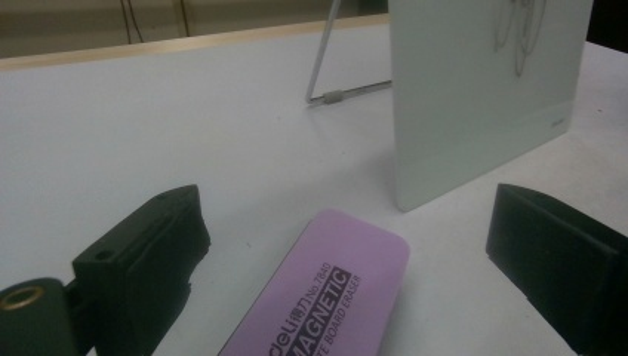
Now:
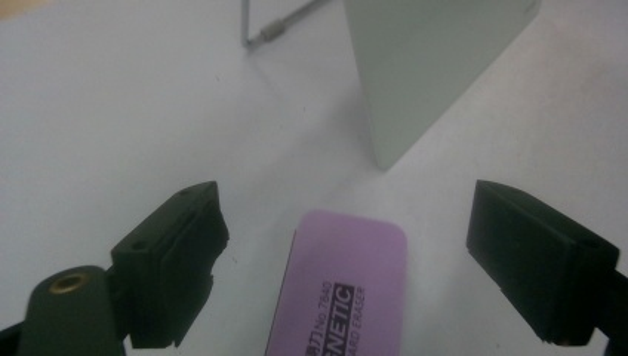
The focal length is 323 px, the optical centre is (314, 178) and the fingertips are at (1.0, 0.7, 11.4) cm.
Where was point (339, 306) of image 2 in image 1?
[333, 285]
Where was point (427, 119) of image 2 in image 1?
[450, 180]
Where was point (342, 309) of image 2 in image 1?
[335, 288]
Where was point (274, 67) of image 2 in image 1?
[328, 121]
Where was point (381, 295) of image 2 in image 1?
[375, 288]
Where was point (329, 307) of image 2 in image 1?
[323, 283]
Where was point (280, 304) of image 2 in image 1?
[279, 269]
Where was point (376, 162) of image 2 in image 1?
[396, 203]
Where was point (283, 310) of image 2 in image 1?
[280, 274]
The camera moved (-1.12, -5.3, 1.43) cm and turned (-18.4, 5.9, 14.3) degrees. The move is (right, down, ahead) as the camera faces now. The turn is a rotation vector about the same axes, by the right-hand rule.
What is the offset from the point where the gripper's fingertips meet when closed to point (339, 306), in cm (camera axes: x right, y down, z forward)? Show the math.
Same point in image 1: (333, 285)
Lens distortion: small
With the camera's turn undone = (333, 285) rotated by (18.4, -5.9, -14.3) degrees = (312, 175)
Disparity in y = 175 - 306 = -131 px
Pixels from centre = 175 - 178 = -3 px
Depth = (focal length × move down - pixels from centre × move ahead) / disparity = (323 × (-5.3) - (-3) × 1.43) / (-131) = (-1711.9 - (-4.29)) / (-131) = -1707.61 / (-131) = 13.0 cm
Right of the camera = (x - centre x) × depth / focal length = (339 - 314) × 13.0 / 323 = 1.0 cm
Down from the camera = (y - centre y) × depth / focal length = (306 - 178) × 13.0 / 323 = 5.2 cm
From the fingertips = (right, down, depth) - fingertips = (1.0, 5.2, 13.0) - (1.0, 0.7, 11.4) = (0.0, 4.5, 1.6) cm
Between the fingers? no
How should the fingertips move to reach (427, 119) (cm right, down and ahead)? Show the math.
Same point in image 1: (450, 180)
Lens distortion: small
With the camera's turn undone = (450, 180) rotated by (18.4, -5.9, -14.3) degrees = (403, 44)
Disparity in y = 44 - 119 = -75 px
Pixels from centre = 44 - 178 = -134 px
Depth = (focal length × move down - pixels from centre × move ahead) / disparity = (323 × (-5.3) - (-134) × 1.43) / (-75) = (-1711.9 - (-191.62)) / (-75) = -1520.28 / (-75) = 20.3 cm
Right of the camera = (x - centre x) × depth / focal length = (427 - 314) × 20.3 / 323 = 7.1 cm
Down from the camera = (y - centre y) × depth / focal length = (119 - 178) × 20.3 / 323 = -3.7 cm
From the fingertips = (right, down, depth) - fingertips = (7.1, -3.7, 20.3) - (1.0, 0.7, 11.4) = (6.1, -4.4, 8.9) cm
Between the fingers? no
